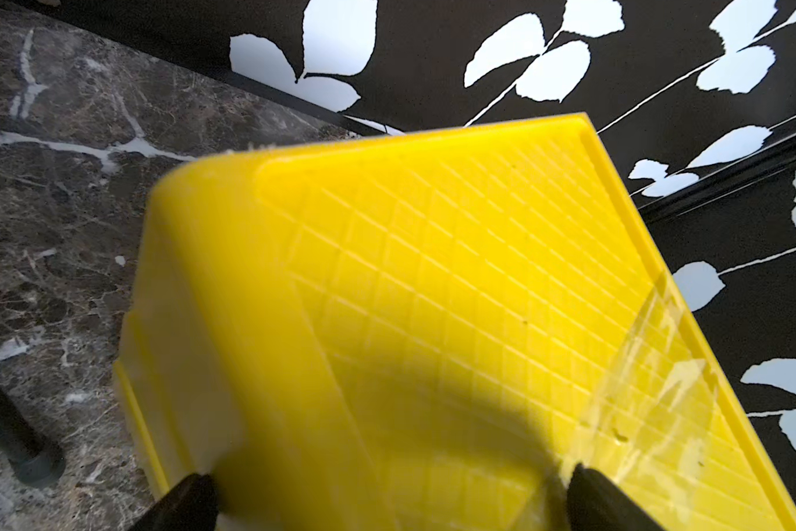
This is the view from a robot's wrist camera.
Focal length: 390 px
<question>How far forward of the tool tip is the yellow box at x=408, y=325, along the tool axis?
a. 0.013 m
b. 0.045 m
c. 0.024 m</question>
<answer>a</answer>
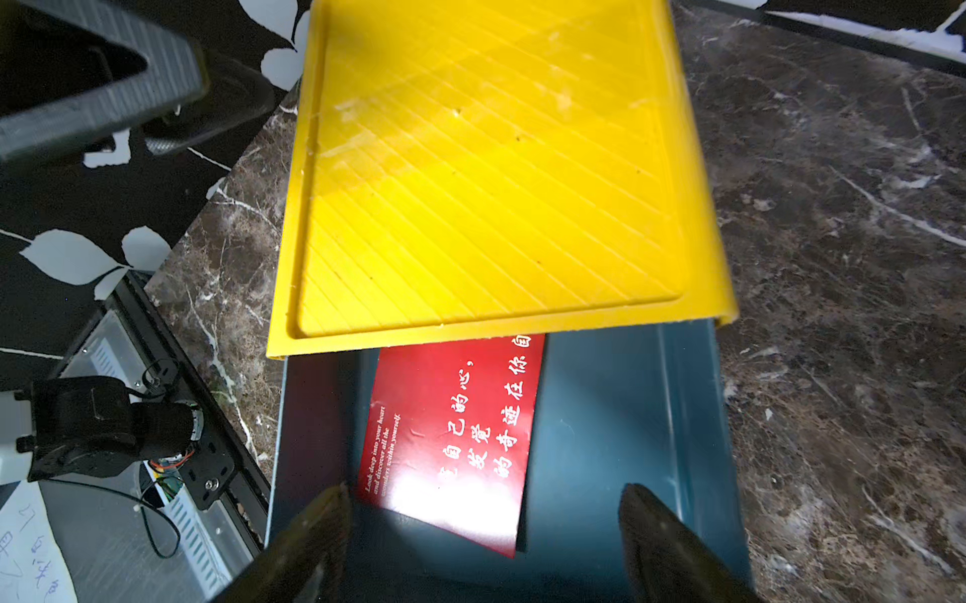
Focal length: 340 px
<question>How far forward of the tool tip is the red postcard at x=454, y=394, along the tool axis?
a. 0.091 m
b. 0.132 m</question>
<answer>a</answer>
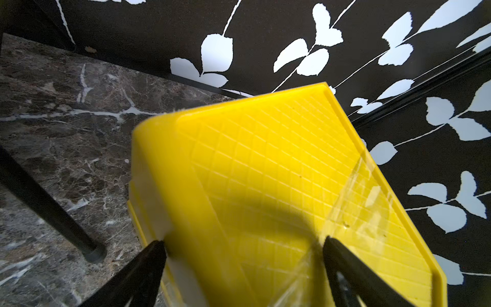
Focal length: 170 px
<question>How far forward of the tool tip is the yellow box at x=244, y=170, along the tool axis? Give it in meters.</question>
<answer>0.015 m</answer>
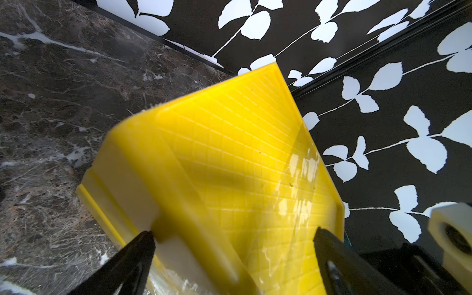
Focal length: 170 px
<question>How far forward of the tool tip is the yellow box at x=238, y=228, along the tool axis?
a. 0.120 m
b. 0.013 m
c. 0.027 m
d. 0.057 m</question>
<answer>c</answer>
